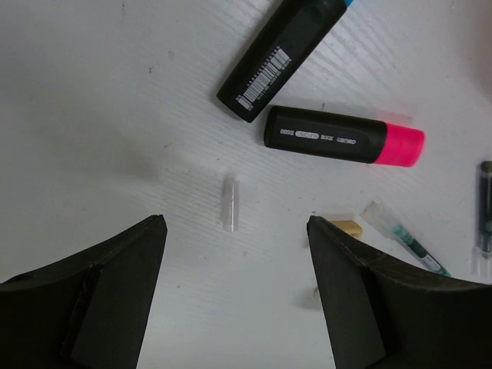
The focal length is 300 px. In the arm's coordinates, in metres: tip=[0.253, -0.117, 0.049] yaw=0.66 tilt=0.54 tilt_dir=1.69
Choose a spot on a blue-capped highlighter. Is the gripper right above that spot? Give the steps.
Blue-capped highlighter: pixel (297, 26)
Going straight down, the gripper lands at: (220, 191)
Offset right in the image ≈ 0.036 m
Offset up in the image ≈ 0.087 m
Image right, in the arm's axes = (cos(yaw), sin(yaw)) = (cos(0.66), sin(0.66)) = (0.790, 0.613)
Image up, in the arm's axes = (-sin(yaw), cos(yaw)) = (-0.613, 0.790)
Move = offset right × image right + offset up × image up = 0.036 × (0.790, 0.613) + 0.087 × (-0.613, 0.790) = (-0.025, 0.091) m
Target = tip + move = (0.253, -0.117) + (-0.025, 0.091) = (0.228, -0.026) m
Length of the move = √((-0.025)² + 0.091²) = 0.094 m
Lined up (within 0.02 m)? 0.094 ≥ 0.02, so no
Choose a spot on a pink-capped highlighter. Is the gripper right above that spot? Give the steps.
Pink-capped highlighter: pixel (327, 134)
Going straight down, the gripper lands at: (220, 191)
Offset right in the image ≈ 0.059 m
Offset up in the image ≈ 0.034 m
Image right, in the arm's axes = (cos(yaw), sin(yaw)) = (cos(0.66), sin(0.66)) = (0.790, 0.613)
Image up, in the arm's axes = (-sin(yaw), cos(yaw)) = (-0.613, 0.790)
Move = offset right × image right + offset up × image up = 0.059 × (0.790, 0.613) + 0.034 × (-0.613, 0.790) = (0.026, 0.063) m
Target = tip + move = (0.253, -0.117) + (0.026, 0.063) = (0.279, -0.054) m
Length of the move = √(0.026² + 0.063²) = 0.068 m
Lined up (within 0.02 m)? 0.068 ≥ 0.02, so no
